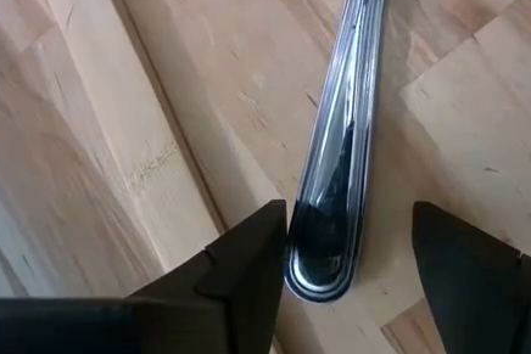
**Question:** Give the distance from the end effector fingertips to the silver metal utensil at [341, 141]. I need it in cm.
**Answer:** about 3.3 cm

